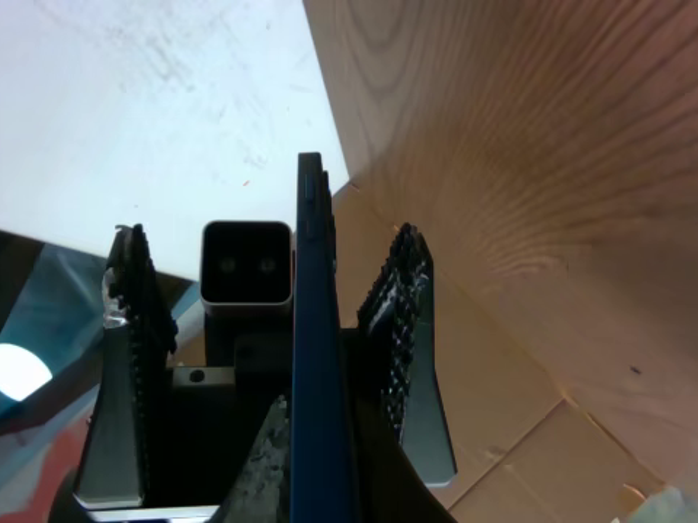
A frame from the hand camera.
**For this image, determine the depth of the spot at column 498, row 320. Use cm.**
91.8 centimetres

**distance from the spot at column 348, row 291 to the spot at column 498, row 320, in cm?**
29.7 centimetres

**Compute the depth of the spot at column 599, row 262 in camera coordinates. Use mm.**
404 millimetres

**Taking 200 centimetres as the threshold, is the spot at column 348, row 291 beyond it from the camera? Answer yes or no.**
No

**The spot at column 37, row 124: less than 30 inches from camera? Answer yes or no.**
Yes

